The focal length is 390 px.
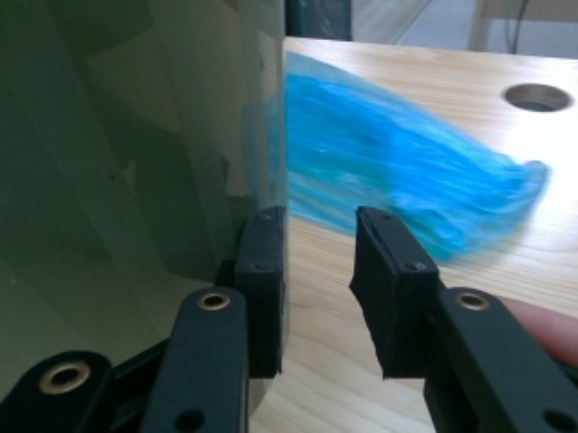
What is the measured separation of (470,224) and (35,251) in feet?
0.686

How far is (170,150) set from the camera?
88 mm

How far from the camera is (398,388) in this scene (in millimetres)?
166

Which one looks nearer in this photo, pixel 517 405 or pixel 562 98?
pixel 517 405

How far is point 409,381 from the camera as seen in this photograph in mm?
167

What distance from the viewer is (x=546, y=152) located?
268 millimetres

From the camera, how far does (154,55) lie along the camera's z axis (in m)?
0.075

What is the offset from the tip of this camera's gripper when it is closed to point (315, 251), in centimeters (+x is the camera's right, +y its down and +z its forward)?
(0.7, 1.4, 11.5)

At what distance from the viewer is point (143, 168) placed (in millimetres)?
86

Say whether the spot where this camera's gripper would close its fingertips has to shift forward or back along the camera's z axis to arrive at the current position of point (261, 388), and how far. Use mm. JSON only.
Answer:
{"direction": "forward", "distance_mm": 52}

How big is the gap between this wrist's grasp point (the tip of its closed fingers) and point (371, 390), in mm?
90

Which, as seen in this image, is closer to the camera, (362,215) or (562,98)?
(362,215)

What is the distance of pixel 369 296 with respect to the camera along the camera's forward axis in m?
0.091

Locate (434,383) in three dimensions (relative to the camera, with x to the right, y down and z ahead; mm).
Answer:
(27, 31, 72)

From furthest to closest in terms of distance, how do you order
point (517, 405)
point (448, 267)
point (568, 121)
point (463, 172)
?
1. point (568, 121)
2. point (463, 172)
3. point (448, 267)
4. point (517, 405)

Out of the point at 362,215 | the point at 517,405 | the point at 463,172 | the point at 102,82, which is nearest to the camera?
the point at 517,405

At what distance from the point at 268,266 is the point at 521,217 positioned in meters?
0.202

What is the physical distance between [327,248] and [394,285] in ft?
0.501

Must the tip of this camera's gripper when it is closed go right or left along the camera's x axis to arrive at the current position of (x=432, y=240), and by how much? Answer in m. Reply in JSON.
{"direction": "right", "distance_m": 0.071}

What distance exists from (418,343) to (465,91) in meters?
0.324

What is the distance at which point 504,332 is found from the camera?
0.061 meters

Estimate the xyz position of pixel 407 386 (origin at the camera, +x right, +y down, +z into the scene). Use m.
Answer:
(0.050, 0.072, 0.166)

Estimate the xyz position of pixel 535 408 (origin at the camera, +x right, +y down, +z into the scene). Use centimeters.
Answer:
(3.0, 2.4, 4.8)

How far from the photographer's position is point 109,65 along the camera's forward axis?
0.070 meters

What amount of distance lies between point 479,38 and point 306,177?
5.017 feet

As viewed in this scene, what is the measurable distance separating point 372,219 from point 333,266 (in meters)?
0.124

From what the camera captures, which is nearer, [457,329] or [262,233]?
[457,329]
